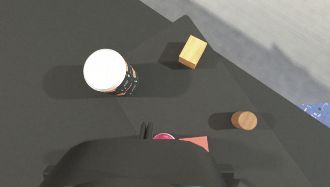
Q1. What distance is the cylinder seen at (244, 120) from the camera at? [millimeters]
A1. 343mm.

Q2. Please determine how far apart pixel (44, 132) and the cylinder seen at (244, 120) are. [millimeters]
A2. 432mm.

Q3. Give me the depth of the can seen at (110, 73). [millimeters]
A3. 301mm.

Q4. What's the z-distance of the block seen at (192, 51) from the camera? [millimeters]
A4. 367mm.

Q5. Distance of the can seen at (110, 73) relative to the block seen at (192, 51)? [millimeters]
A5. 169mm.

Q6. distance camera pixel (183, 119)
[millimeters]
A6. 394mm.

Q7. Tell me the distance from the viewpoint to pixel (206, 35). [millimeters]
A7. 1053mm.

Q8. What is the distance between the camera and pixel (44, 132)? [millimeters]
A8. 411mm.

